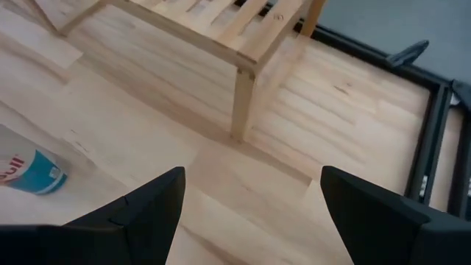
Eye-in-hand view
(1) how much further does the gripper need to advance to be level with the teal-lidded can at <32, 173>
(a) 23 cm
(b) 6 cm
(c) 12 cm
Solution: c
(2) What left-right shift would put the TCP in line with the teal-lidded can at <32, 173>?
(a) right: 22 cm
(b) left: 22 cm
Solution: b
